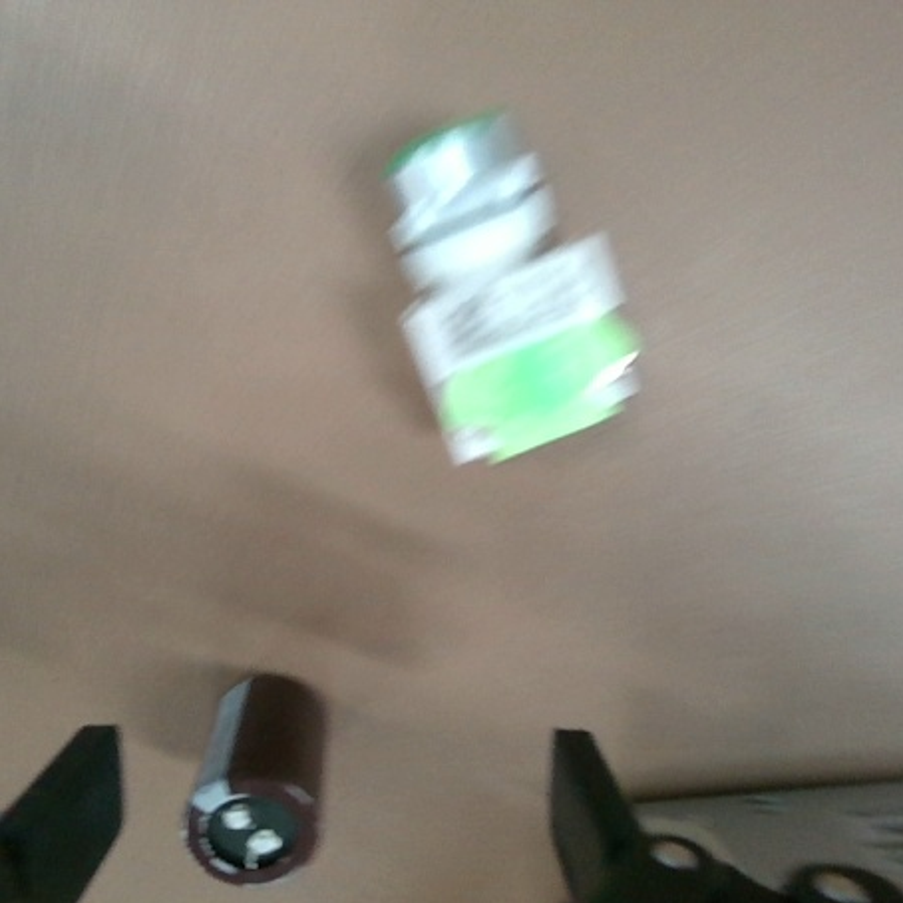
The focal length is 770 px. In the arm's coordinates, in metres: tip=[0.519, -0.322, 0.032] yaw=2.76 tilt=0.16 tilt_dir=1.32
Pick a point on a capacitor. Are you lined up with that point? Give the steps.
Capacitor: at (251, 820)
Going straight down, the gripper lands at: (341, 689)
Gap right in the picture: about -0.018 m
Gap up in the picture: about -0.007 m
Picture right, in the arm's axes = (cos(yaw), sin(yaw)) = (cos(2.76), sin(2.76)) = (-0.928, 0.372)
Picture up, in the arm's axes = (-sin(yaw), cos(yaw)) = (-0.372, -0.928)
Move = gap right * picture right + gap up * picture up = -0.018 * (-0.928, 0.372) + (-0.007) * (-0.372, -0.928) = (0.019, 0.000) m
New position = tip + move = (0.519, -0.322) + (0.019, 0.000) = (0.538, -0.322) m
Distance to move = sqrt(0.019^2 + 0.000^2) = 0.019 m
Lined up (within 0.02 m)? 0.019 < 0.02, so yes
